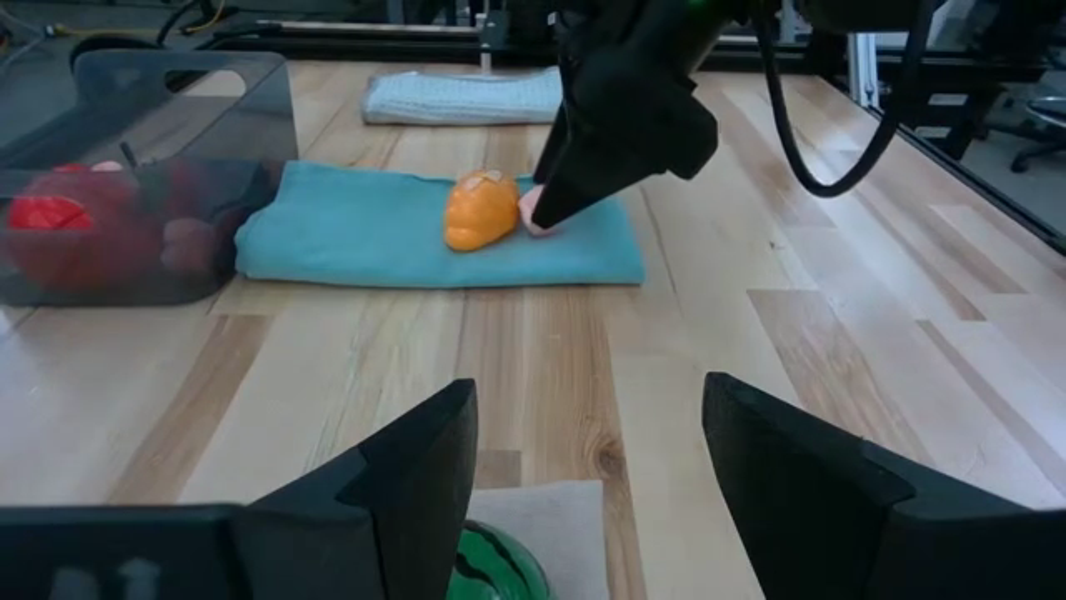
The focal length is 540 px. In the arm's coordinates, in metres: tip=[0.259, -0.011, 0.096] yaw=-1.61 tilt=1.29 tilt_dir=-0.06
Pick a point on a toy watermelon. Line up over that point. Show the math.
Toy watermelon: at (497, 574)
Where the gripper would land: below the image
Gap right in the image ≈ -0.017 m
Gap up in the image ≈ -0.015 m (measured in the arm's xy plane; from this camera angle, the point appears above the landing spot)
Image right, in the arm's axes = (cos(yaw), sin(yaw)) = (cos(-1.61), sin(-1.61)) = (-0.039, -0.999)
Image up, in the arm's axes = (-sin(yaw), cos(yaw)) = (0.999, -0.039)
Move = gap right · image right + gap up · image up = -0.017 · (-0.039, -0.999) + (-0.015) · (0.999, -0.039) = (-0.014, 0.018) m
New position = tip + move = (0.259, -0.011) + (-0.014, 0.018) = (0.245, 0.007) m
Length of the move = √((-0.014)² + 0.018²) = 0.023 m
Lined up before moving (within 0.02 m)? 0.023 ≥ 0.02, so no
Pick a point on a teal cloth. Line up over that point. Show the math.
Teal cloth: at (350, 227)
Where the gripper would land: below the image
Gap right in the image ≈ -0.123 m
Gap up in the image ≈ 0.220 m
Image right, in the arm's axes = (cos(yaw), sin(yaw)) = (cos(-1.61), sin(-1.61)) = (-0.039, -0.999)
Image up, in the arm's axes = (-sin(yaw), cos(yaw)) = (0.999, -0.039)
Move = gap right · image right + gap up · image up = -0.123 · (-0.039, -0.999) + 0.220 · (0.999, -0.039) = (0.225, 0.114) m
New position = tip + move = (0.259, -0.011) + (0.225, 0.114) = (0.484, 0.103) m
Length of the move = √(0.225² + 0.114²) = 0.252 m
Lined up before moving (within 0.02 m)? 0.252 ≥ 0.02, so no
